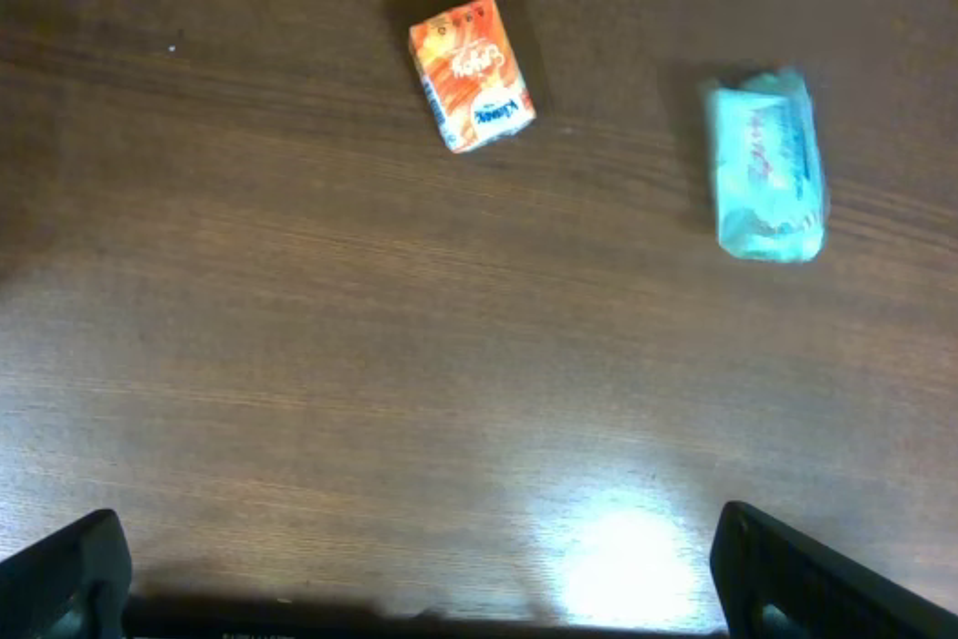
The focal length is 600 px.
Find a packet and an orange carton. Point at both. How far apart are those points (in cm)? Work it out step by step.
Packet: pixel (765, 156), depth ≈ 36.8 cm
Orange carton: pixel (462, 52), depth ≈ 34.0 cm
Offset across the image ≈ 19.8 cm
Depth offset = 36.8 − 34.0 = 2.8 cm
Straight-line distance = √(offset across the image² + depth offset²) = √(19.8² + 2.8²) = 20.0 cm
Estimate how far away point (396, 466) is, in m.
0.395
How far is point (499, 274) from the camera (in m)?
0.389
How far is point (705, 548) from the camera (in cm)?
44.0
